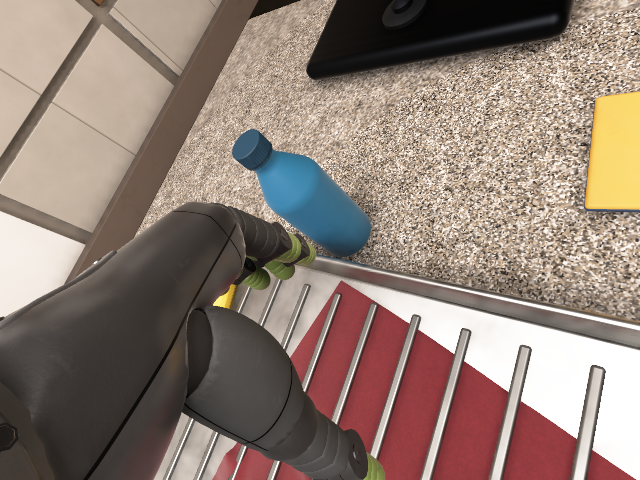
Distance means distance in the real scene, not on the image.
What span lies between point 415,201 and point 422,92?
6.97 inches

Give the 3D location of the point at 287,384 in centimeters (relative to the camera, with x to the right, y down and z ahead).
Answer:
(-0.9, 4.1, 10.7)

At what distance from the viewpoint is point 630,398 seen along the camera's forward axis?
0.905ft

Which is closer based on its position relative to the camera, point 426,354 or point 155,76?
point 426,354

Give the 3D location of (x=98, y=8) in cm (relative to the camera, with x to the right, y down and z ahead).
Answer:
(-50.5, -52.8, 84.8)

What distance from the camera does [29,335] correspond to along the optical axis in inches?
2.69

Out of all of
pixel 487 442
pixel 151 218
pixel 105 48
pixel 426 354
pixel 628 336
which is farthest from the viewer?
pixel 105 48

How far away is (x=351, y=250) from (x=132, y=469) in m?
0.400

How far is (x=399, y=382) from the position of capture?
366 millimetres

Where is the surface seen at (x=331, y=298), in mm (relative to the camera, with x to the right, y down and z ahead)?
(14, 72, 455)

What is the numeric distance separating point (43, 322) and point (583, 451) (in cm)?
34.8

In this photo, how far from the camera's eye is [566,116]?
397mm

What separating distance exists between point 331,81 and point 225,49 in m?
0.572

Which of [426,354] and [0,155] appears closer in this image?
[426,354]

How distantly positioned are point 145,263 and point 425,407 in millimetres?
327

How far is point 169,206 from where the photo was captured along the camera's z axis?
0.783 metres

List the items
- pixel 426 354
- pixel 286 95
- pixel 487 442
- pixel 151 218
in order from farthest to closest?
pixel 151 218 → pixel 286 95 → pixel 426 354 → pixel 487 442

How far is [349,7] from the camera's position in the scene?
2.148 ft

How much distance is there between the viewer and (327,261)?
16.62 inches

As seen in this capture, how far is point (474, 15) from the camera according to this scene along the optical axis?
18.99 inches

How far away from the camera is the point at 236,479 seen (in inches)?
16.59

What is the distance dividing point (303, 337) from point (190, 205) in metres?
0.349

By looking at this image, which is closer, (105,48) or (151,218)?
(151,218)
